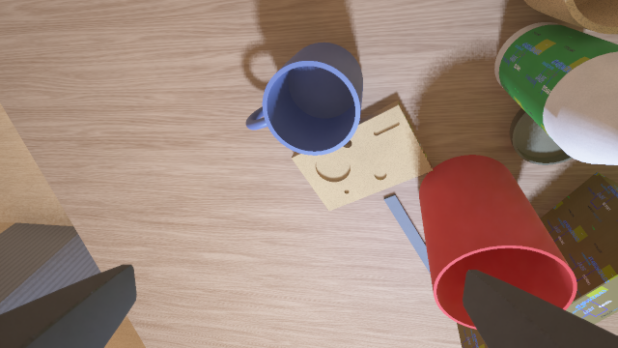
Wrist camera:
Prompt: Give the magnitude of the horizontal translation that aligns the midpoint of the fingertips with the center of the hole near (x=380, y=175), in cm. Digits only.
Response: 13.8

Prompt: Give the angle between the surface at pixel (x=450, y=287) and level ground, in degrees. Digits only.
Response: 90

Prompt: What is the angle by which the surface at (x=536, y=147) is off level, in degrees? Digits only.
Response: 0

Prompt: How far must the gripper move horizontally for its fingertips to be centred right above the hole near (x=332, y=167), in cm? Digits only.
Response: 12.9

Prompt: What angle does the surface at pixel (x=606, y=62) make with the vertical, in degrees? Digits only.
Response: 1

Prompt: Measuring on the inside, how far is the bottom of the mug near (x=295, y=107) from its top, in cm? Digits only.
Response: 7.9

